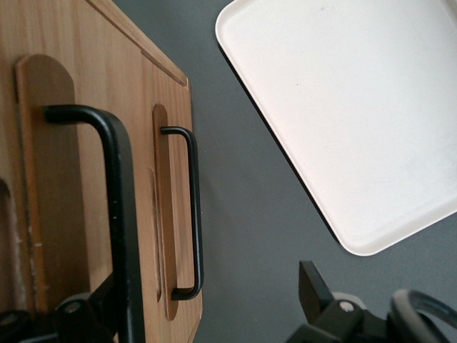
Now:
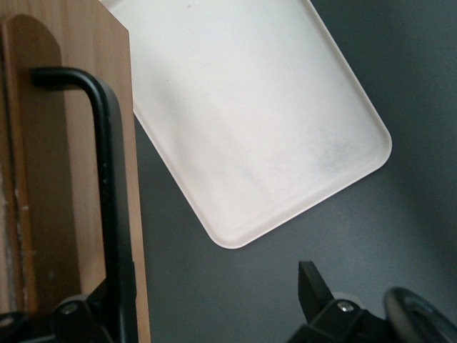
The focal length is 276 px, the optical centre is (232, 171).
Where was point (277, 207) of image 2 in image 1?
[410, 214]
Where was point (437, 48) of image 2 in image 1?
out of view
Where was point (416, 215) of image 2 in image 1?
out of view
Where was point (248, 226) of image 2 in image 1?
[379, 233]
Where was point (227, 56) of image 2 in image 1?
[362, 60]
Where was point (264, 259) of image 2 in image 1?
[394, 266]
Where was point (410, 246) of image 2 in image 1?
out of view
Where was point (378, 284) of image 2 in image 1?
out of view
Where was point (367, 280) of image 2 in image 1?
out of view
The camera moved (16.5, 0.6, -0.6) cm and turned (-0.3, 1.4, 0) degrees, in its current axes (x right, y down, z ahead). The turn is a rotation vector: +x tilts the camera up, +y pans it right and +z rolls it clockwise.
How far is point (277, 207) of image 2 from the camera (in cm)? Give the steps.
Same point in image 1: (410, 214)
Lens distortion: small
With the camera's turn undone = (410, 214) rotated by (0.3, -1.4, 0) degrees = (400, 212)
Parallax in x = 400 - 277 = 123 px
Pixels from centre = 400 - 232 = 168 px
Depth = (focal length * move right - pixels from centre * move ahead) / parallax = (276 * 16.5 - 168 * (-0.6)) / 123 = (4554 - (-100.8)) / 123 = 4654.8 / 123 = 37.8 cm
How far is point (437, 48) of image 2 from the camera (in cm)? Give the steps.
Same point in image 1: out of view, so can't triangulate
Estimated depth ≈ 33.8 cm
